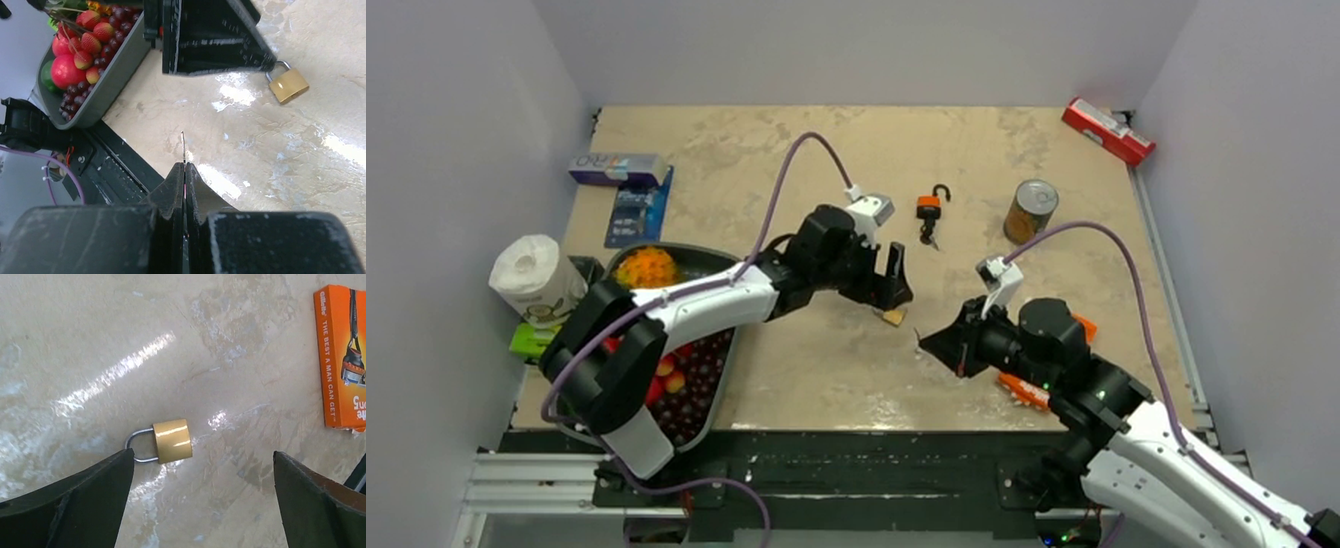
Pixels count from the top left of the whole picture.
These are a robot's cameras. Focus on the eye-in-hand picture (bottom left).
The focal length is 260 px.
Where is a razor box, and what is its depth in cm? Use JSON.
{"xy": [351, 358], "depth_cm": 32.5}
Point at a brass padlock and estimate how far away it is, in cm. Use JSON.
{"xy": [171, 441], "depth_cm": 22.8}
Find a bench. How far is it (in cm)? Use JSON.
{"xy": [266, 293], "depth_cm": 29.8}
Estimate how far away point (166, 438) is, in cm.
22.6
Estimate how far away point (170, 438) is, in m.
0.23
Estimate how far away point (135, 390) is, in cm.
22.9
